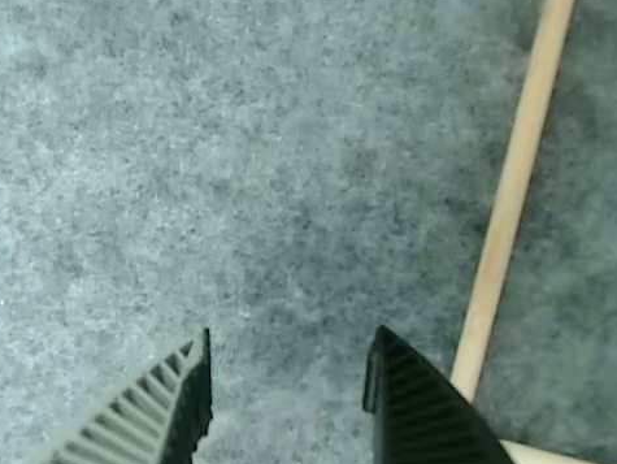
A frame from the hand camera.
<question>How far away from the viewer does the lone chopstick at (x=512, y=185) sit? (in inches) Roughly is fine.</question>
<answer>5 inches.</answer>
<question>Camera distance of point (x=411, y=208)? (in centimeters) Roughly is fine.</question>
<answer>Depth: 12 centimeters.</answer>
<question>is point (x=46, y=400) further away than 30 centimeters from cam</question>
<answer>no</answer>
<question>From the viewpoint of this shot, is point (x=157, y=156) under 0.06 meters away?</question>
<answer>no</answer>
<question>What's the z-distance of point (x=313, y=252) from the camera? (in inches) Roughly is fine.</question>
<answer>That's 5 inches.</answer>
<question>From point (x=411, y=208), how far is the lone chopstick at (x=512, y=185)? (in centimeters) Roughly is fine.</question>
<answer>I get 2 centimeters.</answer>
